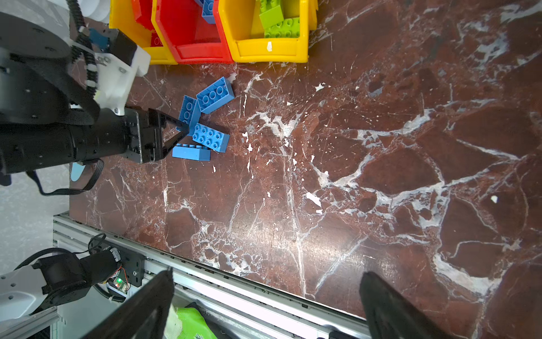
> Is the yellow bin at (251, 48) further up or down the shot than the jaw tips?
up
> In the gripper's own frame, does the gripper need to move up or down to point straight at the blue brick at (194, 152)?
down
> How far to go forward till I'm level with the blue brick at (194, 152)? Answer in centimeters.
25.8
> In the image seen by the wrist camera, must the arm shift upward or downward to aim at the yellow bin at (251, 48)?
up
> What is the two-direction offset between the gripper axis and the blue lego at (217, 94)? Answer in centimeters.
7.7 to the left, 4.8 up
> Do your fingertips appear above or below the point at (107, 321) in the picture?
above
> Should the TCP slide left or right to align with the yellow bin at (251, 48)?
left
